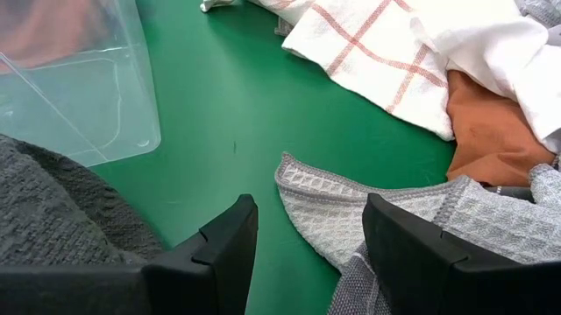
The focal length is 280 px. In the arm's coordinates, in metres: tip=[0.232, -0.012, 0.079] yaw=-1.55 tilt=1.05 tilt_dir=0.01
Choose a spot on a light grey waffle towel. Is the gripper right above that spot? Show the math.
Light grey waffle towel: pixel (511, 226)
Where the gripper would land: (298, 272)
Gap right in the image ≈ 0.089 m
Gap up in the image ≈ 0.001 m
Image right, in the arm's axes = (cos(yaw), sin(yaw)) = (cos(-1.55), sin(-1.55)) = (0.021, -1.000)
Image up, in the arm's axes = (-sin(yaw), cos(yaw)) = (1.000, 0.021)
Move = gap right × image right + gap up × image up = 0.089 × (0.021, -1.000) + 0.001 × (1.000, 0.021) = (0.003, -0.089) m
New position = tip + move = (0.232, -0.012) + (0.003, -0.089) = (0.235, -0.101) m
Distance to move = √(0.003² + (-0.089)²) = 0.089 m
Lined up (within 0.02 m)? 0.089 ≥ 0.02, so no
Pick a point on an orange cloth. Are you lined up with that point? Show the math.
Orange cloth: pixel (500, 150)
Where the gripper would land: (298, 272)
Gap right in the image ≈ 0.133 m
Gap up in the image ≈ 0.070 m
Image right, in the arm's axes = (cos(yaw), sin(yaw)) = (cos(-1.55), sin(-1.55)) = (0.021, -1.000)
Image up, in the arm's axes = (-sin(yaw), cos(yaw)) = (1.000, 0.021)
Move = gap right × image right + gap up × image up = 0.133 × (0.021, -1.000) + 0.070 × (1.000, 0.021) = (0.073, -0.132) m
New position = tip + move = (0.232, -0.012) + (0.073, -0.132) = (0.305, -0.144) m
Distance to move = √(0.073² + (-0.132)²) = 0.151 m
Lined up (within 0.02 m)? 0.151 ≥ 0.02, so no
